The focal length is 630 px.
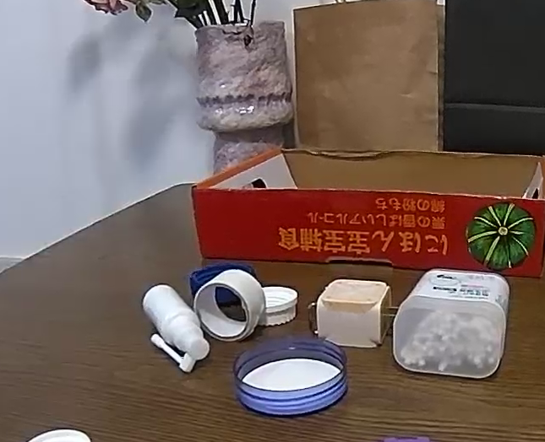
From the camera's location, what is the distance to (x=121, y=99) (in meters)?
1.057

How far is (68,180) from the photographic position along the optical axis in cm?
114.8

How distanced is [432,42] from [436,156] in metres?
0.170

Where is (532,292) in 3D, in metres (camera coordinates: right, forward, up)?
(0.209, 0.475, -0.055)

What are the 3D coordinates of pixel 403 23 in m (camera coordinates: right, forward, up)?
(0.163, 0.788, 0.265)

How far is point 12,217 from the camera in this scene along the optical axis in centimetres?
123.4

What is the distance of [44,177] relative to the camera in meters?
1.169

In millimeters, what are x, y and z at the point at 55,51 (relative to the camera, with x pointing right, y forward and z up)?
(-405, 1088, 322)

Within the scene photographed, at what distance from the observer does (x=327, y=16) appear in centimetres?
83.9

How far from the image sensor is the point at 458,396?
0.336m

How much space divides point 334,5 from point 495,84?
25.4 centimetres

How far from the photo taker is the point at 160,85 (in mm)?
1020

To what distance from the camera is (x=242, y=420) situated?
33.4cm

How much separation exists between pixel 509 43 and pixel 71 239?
22.66 inches

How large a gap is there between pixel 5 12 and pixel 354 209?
92.4cm

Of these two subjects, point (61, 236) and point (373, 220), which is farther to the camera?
point (61, 236)

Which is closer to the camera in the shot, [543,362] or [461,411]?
[461,411]

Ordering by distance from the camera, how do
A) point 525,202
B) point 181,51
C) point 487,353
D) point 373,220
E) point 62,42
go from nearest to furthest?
point 487,353 → point 525,202 → point 373,220 → point 181,51 → point 62,42

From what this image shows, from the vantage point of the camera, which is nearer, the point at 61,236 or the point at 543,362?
the point at 543,362

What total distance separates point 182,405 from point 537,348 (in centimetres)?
23.2

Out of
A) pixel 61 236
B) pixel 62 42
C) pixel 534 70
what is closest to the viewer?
pixel 534 70

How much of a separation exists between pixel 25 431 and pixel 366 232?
32.9cm

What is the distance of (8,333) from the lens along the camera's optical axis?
488 mm
